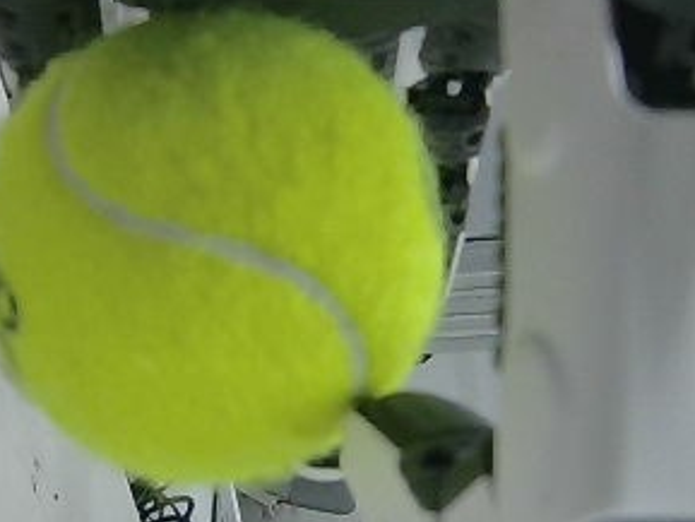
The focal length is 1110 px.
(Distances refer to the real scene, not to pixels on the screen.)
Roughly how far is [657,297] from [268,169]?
39mm

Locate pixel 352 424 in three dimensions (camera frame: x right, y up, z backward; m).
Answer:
(0.000, -0.016, -0.112)

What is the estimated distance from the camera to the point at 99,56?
10.6cm

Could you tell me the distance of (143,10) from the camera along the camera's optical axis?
112 mm

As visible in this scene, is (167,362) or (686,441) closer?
(686,441)

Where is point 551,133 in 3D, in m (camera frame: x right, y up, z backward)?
(0.014, 0.009, -0.082)

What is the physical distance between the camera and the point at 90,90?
10.5 centimetres

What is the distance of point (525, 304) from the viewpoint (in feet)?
0.278

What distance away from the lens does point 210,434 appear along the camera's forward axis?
0.109 m

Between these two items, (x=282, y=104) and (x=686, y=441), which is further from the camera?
(x=282, y=104)

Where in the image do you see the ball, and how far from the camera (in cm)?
(210, 234), 10.3 cm

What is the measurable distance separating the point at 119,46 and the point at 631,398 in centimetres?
5.8

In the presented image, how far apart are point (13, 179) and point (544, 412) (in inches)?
2.24

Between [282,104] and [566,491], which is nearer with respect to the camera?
[566,491]

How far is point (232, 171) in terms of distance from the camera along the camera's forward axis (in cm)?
10.3

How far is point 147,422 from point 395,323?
0.026 meters

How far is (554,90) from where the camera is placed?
0.082 metres

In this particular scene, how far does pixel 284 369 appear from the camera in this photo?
0.349ft
